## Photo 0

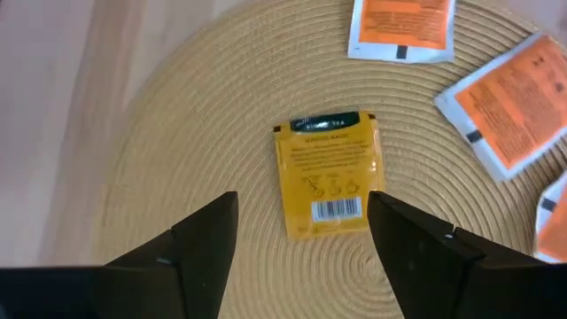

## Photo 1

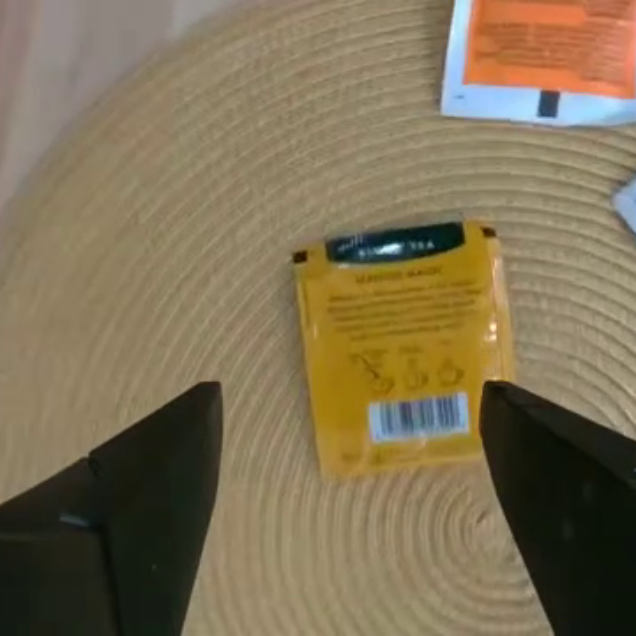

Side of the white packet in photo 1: right.
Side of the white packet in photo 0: right.
